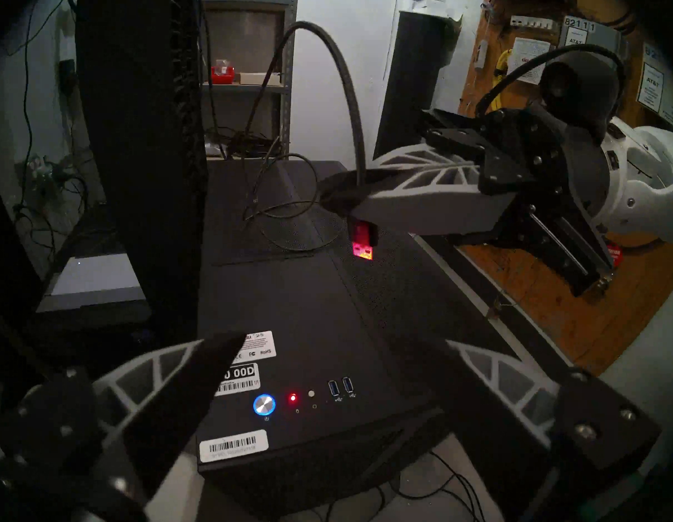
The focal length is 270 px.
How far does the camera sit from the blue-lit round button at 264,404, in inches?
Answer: The depth is 8.3 in.
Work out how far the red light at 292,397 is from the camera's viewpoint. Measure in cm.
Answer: 21.9 cm, roughly.
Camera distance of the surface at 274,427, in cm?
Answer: Looks like 19.7 cm.
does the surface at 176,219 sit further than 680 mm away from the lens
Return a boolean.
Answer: False
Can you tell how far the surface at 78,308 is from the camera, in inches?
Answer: It's 25.2 in away.
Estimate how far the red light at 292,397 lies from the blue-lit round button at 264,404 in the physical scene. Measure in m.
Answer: They're about 0.023 m apart.
